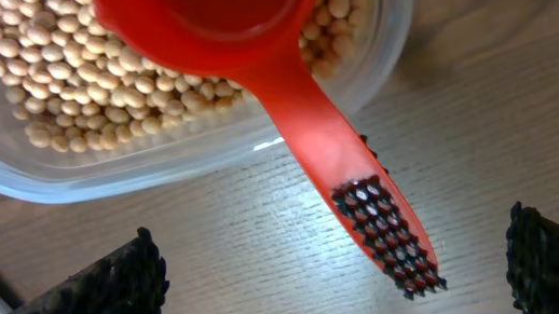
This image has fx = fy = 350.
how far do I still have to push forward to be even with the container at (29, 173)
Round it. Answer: 3 cm.
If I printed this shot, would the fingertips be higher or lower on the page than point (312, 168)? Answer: Lower.
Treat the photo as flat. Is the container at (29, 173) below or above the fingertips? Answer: Above.
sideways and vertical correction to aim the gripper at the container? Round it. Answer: 10 cm to the left, then 1 cm up.
